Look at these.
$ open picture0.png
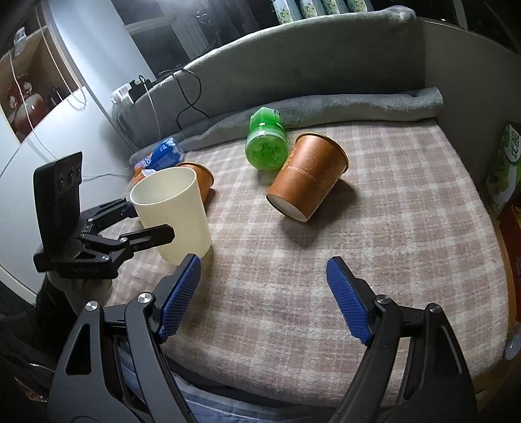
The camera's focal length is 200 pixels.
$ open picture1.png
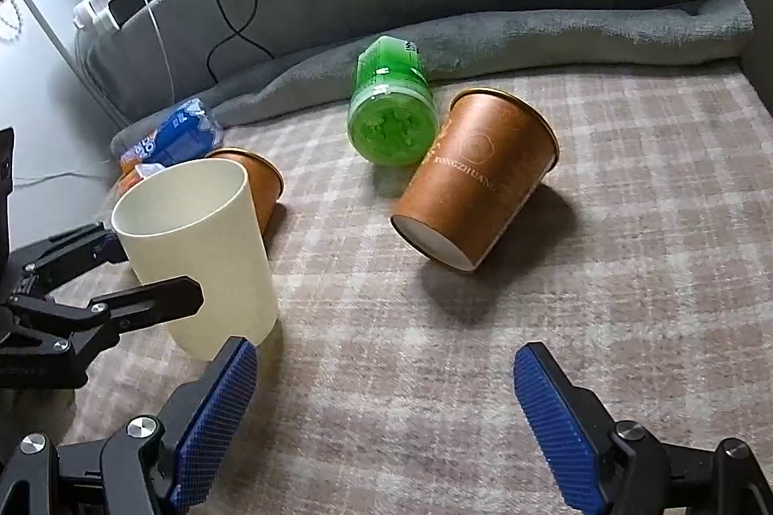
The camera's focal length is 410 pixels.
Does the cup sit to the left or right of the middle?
Left.
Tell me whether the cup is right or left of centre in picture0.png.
Left.
